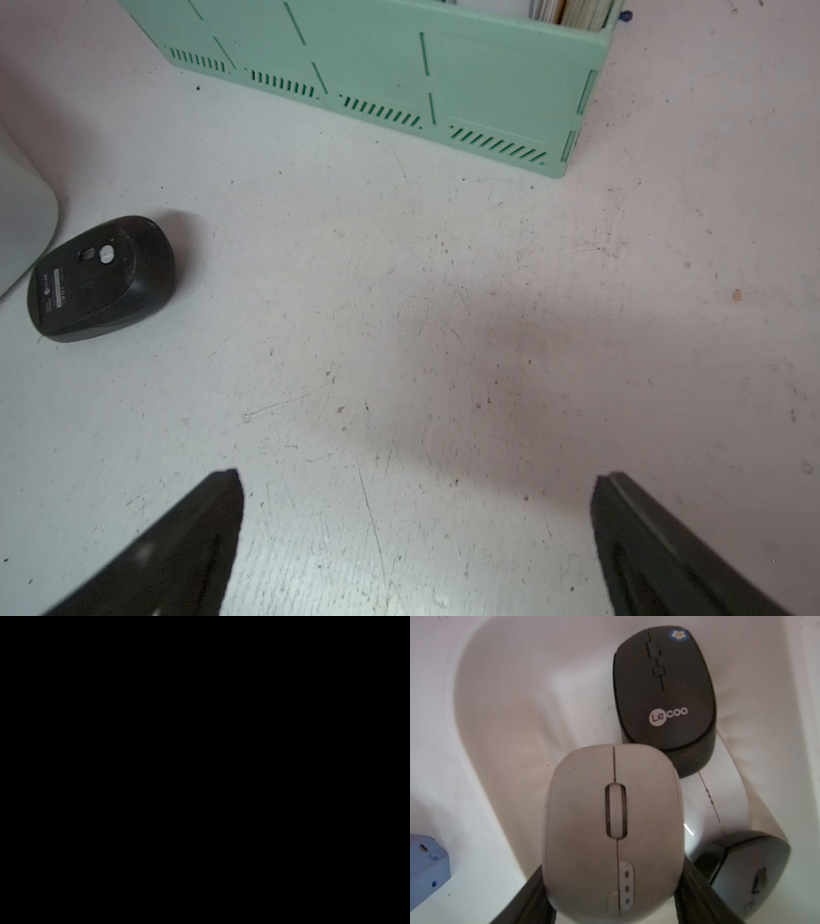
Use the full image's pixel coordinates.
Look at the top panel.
how long is the black mouse @ 103,279
(in centimeters) Roughly is fine.
Answer: roughly 9 cm
How wide is the black mouse @ 103,279, for grasping purposes (centimeters)? Roughly is fine.
Answer: roughly 6 cm
I'd like the distance from the camera to the black mouse @ 103,279. (in centimeters) Roughly is fine.
Answer: roughly 22 cm
